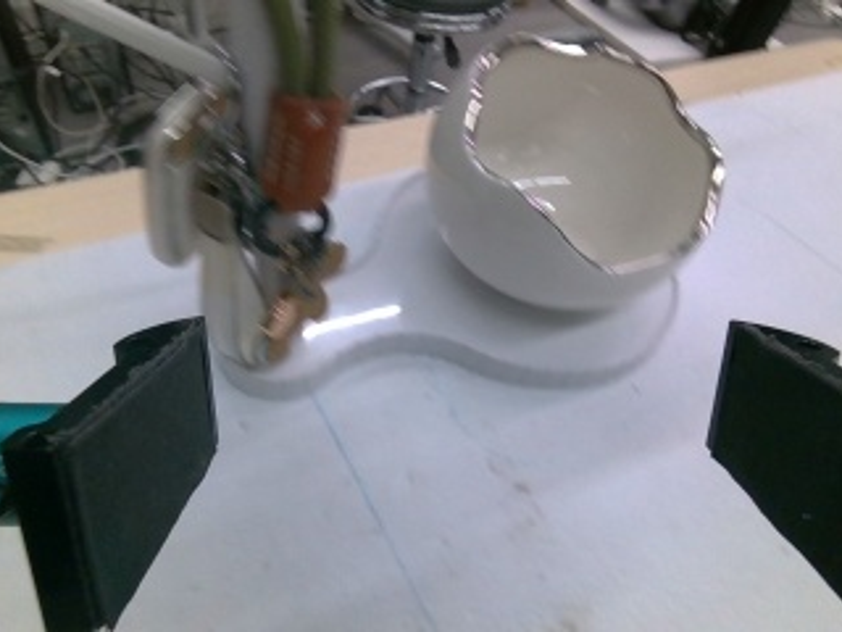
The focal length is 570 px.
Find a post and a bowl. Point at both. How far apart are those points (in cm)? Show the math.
Post: pixel (227, 301), depth ~ 21.4 cm
Bowl: pixel (572, 169), depth ~ 31.4 cm
Offset in the image plane ~ 17.5 cm
Depth offset = 31.4 - 21.4 = 10.0 cm
Straight-line distance = sqrt(offset in the image plane**2 + depth offset**2) = sqrt(17.5**2 + 10.0**2) = 20.2 cm
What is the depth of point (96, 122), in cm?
139.0
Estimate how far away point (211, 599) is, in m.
0.202
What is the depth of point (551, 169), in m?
0.318
